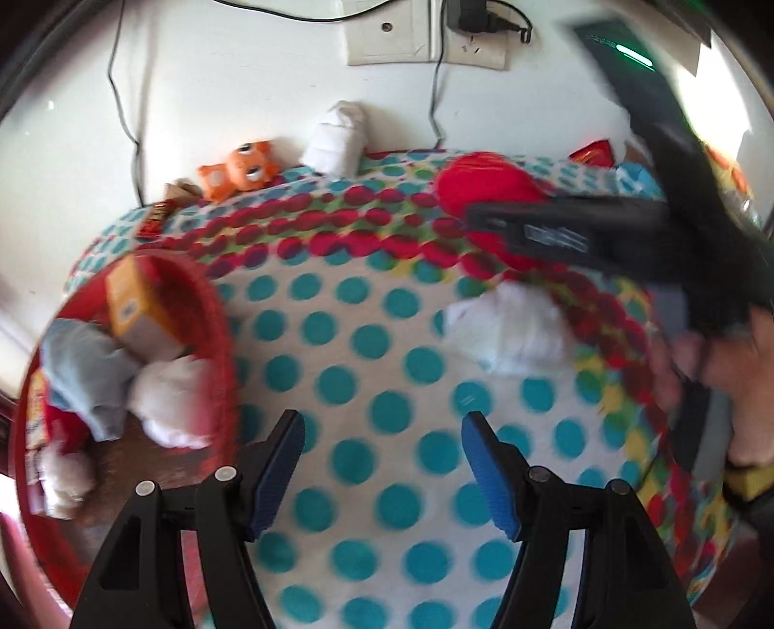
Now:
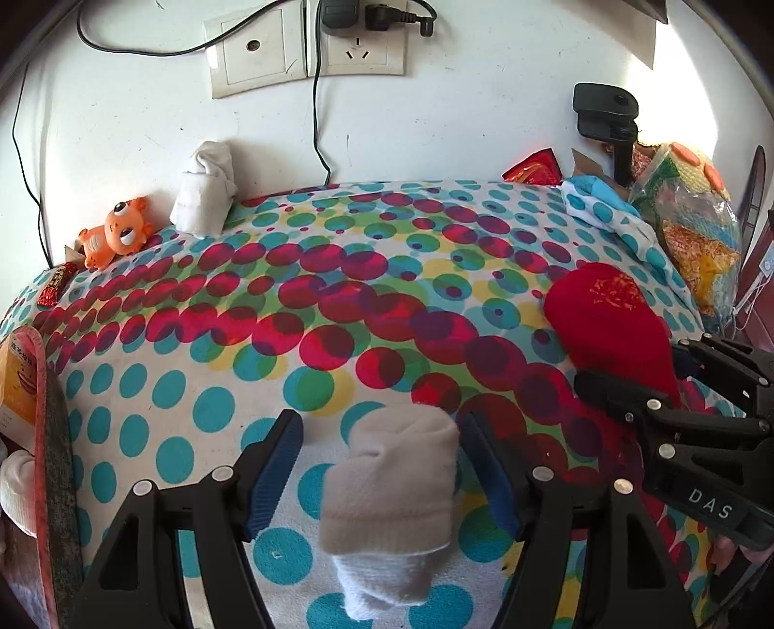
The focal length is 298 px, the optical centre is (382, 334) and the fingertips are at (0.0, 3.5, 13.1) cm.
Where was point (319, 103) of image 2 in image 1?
[437, 83]
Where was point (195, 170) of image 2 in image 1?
[336, 122]
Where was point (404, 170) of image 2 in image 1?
[496, 144]
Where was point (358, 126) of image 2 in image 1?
[465, 105]
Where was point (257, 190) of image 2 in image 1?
[379, 146]
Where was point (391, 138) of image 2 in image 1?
[490, 118]
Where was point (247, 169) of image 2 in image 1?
[372, 128]
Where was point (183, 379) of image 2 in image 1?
[365, 283]
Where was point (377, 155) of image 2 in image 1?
[477, 130]
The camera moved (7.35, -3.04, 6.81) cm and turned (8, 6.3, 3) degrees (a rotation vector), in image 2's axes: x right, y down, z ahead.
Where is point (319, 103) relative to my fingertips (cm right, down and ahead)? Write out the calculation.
Same point in image 1: (437, 83)
Lens distortion: too large to triangulate
Depth ≈ 20.0 cm
Right of the camera ≈ -5.6 cm
Down from the camera ≈ -20.4 cm
From the fingertips = (right, down, depth) − fingertips = (-5.6, -20.4, 20.0) − (0.0, 3.5, 13.1) = (-5.6, -23.9, 6.9) cm
Would closing now pinch that exact spot? no
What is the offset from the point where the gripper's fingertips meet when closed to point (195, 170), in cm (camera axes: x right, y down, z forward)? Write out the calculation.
Same point in image 1: (336, 122)
Lens distortion: too large to triangulate
Depth ≈ 18.0 cm
Right of the camera ≈ -15.3 cm
Down from the camera ≈ -13.4 cm
From the fingertips = (right, down, depth) − fingertips = (-15.3, -13.4, 18.0) − (0.0, 3.5, 13.1) = (-15.3, -16.9, 4.9) cm
Would closing now pinch that exact spot? no
